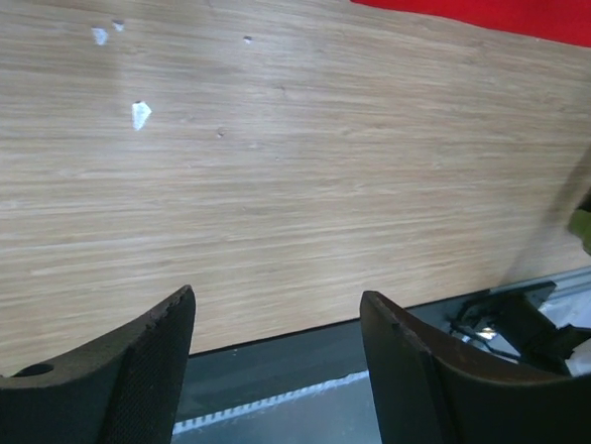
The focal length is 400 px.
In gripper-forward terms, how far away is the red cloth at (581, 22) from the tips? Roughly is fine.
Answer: 220 mm
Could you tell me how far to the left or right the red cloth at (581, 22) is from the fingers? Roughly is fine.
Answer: 216 mm right
